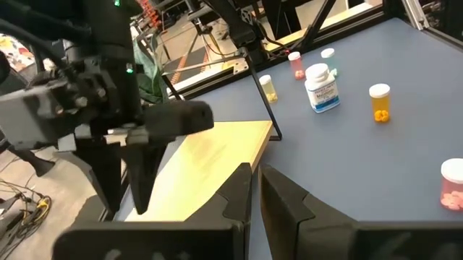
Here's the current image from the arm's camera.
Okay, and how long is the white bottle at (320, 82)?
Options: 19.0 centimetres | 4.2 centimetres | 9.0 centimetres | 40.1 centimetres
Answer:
9.0 centimetres
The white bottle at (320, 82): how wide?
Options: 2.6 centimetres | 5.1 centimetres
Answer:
5.1 centimetres
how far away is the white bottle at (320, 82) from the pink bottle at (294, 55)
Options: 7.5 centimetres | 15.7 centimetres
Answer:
15.7 centimetres
